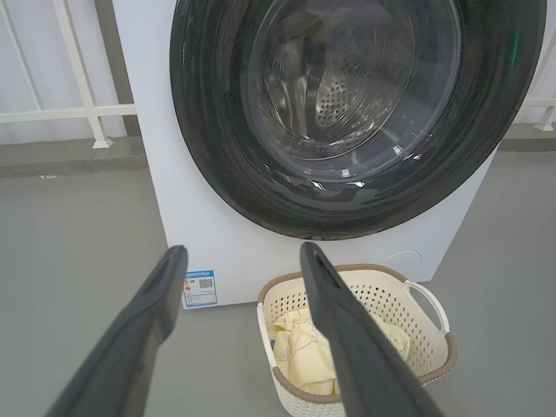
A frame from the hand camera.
I want to know how far the spot at pixel (510, 179) is from the camera. (Unit: meters) No need to be exact.
1.20 m

What's the 3D distance the spot at pixel (103, 48) to the spot at pixel (169, 101)? (Unit: meters) No need to be exact.
0.88 m

whats closer to the camera the spot at pixel (63, 319) or the spot at pixel (169, 101)
the spot at pixel (169, 101)

